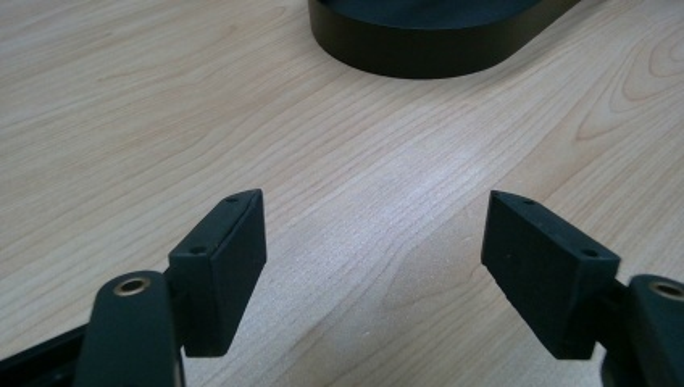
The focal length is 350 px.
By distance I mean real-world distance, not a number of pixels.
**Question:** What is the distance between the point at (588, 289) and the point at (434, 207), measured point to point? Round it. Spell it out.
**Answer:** nine centimetres

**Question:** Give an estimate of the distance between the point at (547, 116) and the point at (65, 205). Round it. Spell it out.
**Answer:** twenty-four centimetres

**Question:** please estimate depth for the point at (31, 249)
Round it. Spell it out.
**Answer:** fifteen centimetres

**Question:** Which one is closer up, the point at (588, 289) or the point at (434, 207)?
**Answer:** the point at (588, 289)

